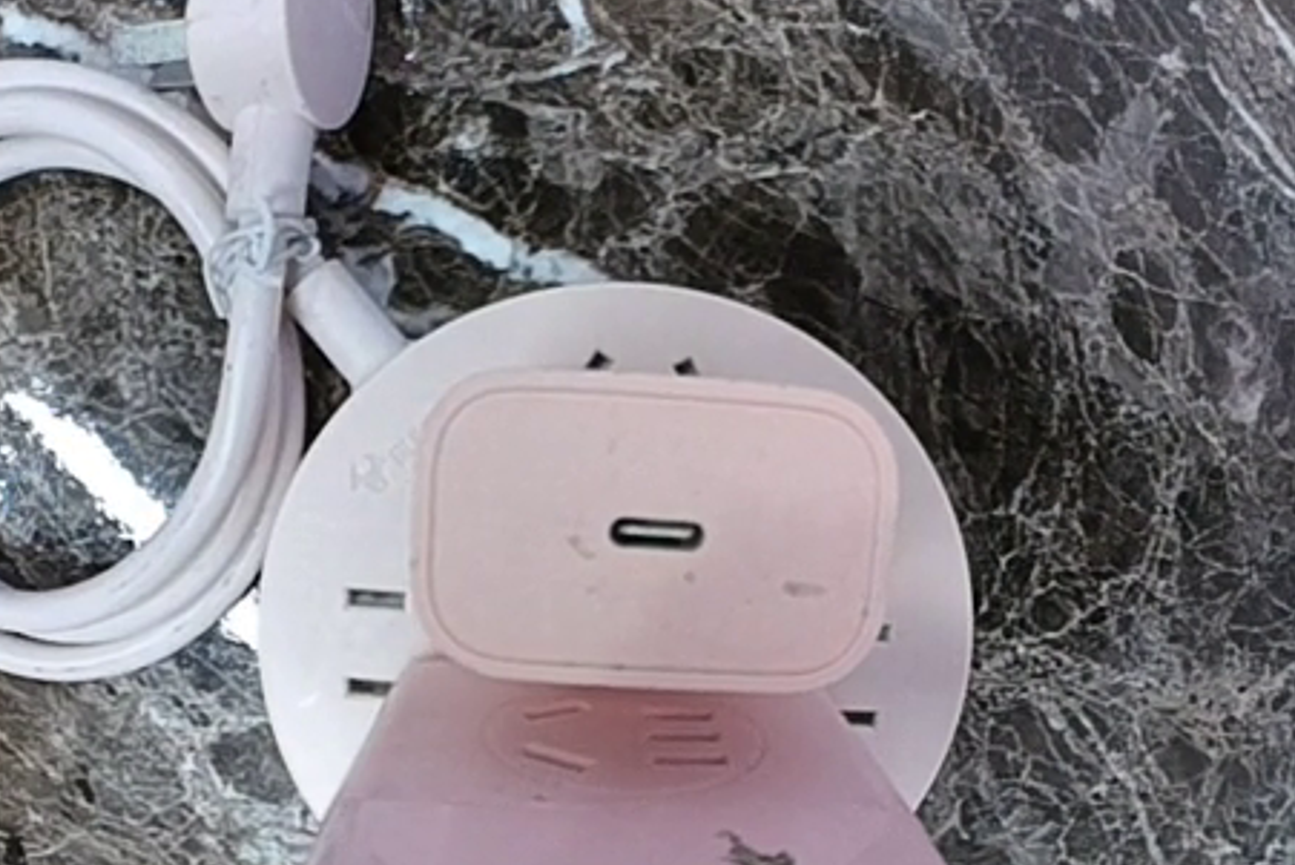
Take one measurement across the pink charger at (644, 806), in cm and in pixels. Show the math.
Actual size ≈ 5.2 cm
Opposite edges: (337, 806), (903, 806)
Apparent size = 903 − 337 = 566 px
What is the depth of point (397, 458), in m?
0.126
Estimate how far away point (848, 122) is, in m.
0.145
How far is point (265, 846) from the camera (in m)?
0.167
